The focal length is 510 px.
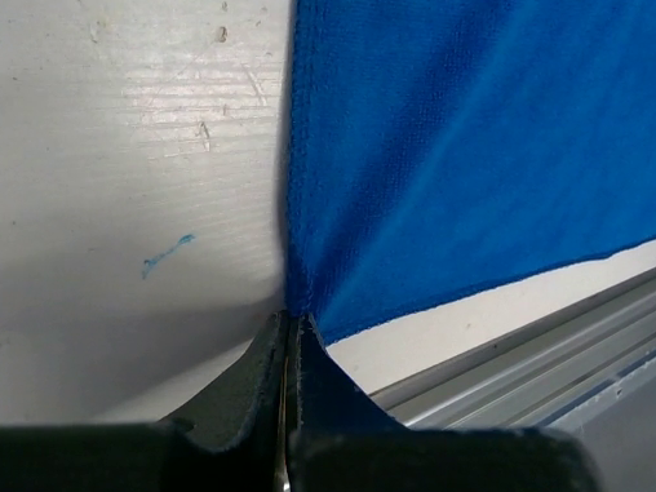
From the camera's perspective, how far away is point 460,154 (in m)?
0.162

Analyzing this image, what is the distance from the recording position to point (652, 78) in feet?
0.672

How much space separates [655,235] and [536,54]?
169 mm

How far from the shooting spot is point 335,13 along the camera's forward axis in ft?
0.388

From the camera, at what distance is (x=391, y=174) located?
148mm

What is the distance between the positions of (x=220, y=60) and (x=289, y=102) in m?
0.021

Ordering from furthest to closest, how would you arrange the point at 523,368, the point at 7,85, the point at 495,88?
the point at 523,368, the point at 495,88, the point at 7,85

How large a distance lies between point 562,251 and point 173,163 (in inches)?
7.16

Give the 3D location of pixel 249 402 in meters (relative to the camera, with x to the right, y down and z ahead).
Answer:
(-0.013, 0.025, 0.082)

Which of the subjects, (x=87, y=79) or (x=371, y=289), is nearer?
(x=87, y=79)

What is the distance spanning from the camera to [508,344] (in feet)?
0.806

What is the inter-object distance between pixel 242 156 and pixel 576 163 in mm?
145

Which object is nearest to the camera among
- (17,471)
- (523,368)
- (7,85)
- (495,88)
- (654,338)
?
(17,471)

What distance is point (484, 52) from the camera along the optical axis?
147 millimetres

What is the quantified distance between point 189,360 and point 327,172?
6.6 cm

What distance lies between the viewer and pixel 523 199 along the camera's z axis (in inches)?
7.61

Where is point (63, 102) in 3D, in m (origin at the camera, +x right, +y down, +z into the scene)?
(-0.052, -0.028, 0.097)

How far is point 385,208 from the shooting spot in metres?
0.152

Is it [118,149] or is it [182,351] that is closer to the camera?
[118,149]

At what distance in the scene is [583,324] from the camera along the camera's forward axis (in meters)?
0.281

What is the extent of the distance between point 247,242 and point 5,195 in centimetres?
5.7

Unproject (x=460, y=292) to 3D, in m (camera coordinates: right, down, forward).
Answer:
(0.052, 0.018, 0.197)

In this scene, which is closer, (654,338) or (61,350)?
(61,350)
